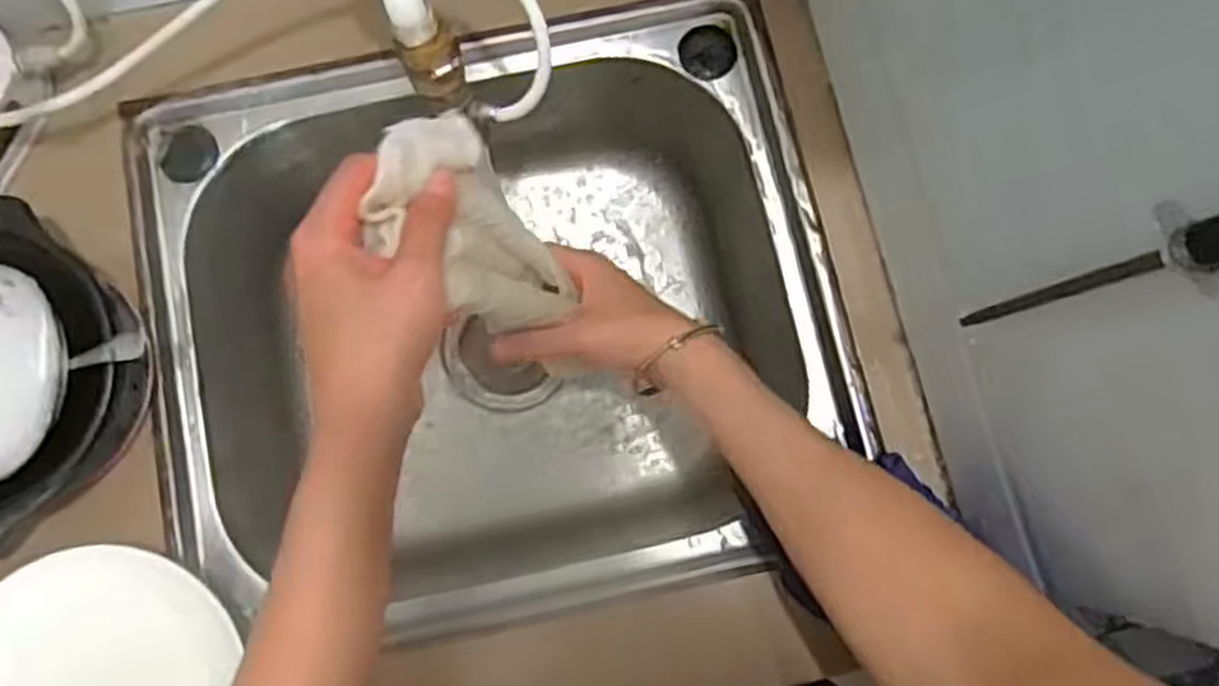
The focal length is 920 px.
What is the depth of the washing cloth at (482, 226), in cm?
46.0
